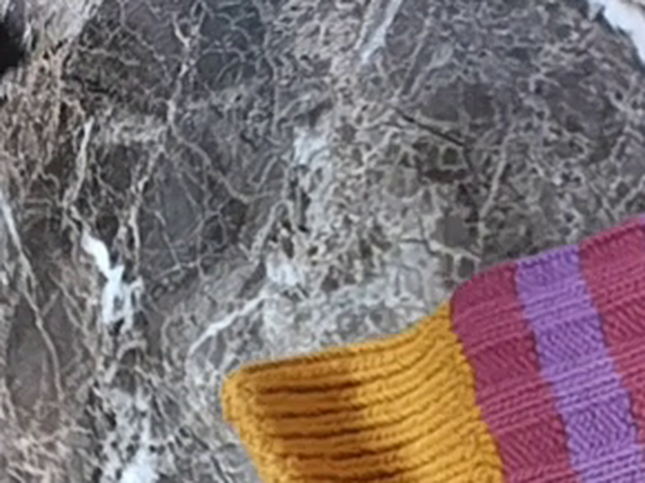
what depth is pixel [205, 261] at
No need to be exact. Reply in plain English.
Looking through the camera, pixel [205, 261] is about 15 centimeters away.
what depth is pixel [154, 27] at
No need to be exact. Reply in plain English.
Looking through the camera, pixel [154, 27] is about 19 centimeters away.
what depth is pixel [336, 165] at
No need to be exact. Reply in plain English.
Looking through the camera, pixel [336, 165] is about 14 centimeters away.
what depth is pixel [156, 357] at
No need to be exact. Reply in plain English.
Looking through the camera, pixel [156, 357] is about 15 centimeters away.
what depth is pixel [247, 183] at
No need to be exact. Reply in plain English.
Looking through the camera, pixel [247, 183] is about 15 centimeters away.
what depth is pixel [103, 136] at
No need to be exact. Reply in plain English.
Looking through the camera, pixel [103, 136] is about 19 centimeters away.
